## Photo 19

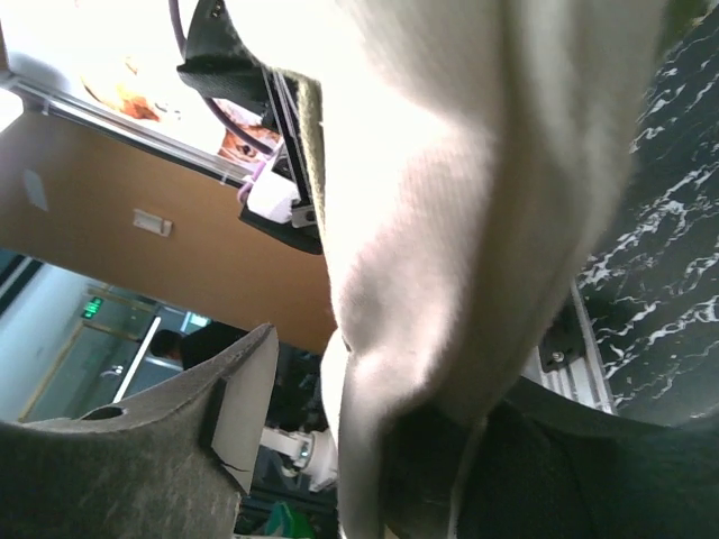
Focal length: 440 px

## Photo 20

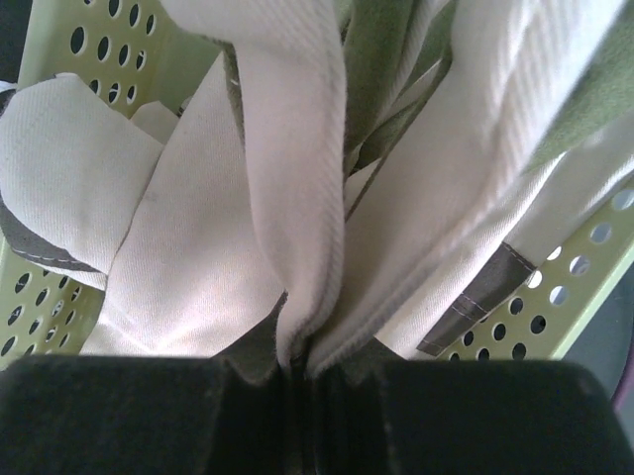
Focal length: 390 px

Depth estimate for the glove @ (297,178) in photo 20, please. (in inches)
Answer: 2.8
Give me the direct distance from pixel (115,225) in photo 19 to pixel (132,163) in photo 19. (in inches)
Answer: 9.5
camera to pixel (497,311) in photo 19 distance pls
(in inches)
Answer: 2.6
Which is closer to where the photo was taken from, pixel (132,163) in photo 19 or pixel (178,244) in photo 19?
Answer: pixel (132,163) in photo 19
